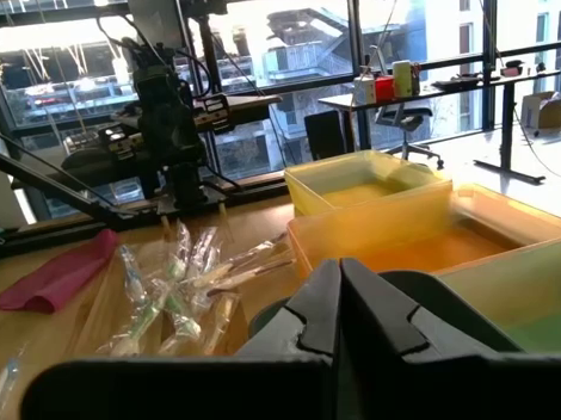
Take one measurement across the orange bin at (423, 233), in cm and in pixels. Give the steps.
Physical size ≈ 27.2 cm
Opposite edges: (296, 255), (543, 212)
Size in the image = √((543 - 296)² + (255 - 212)²) = 251 px
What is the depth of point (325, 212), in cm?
49.8
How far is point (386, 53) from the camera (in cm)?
385.2
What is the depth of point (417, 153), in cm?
393.1
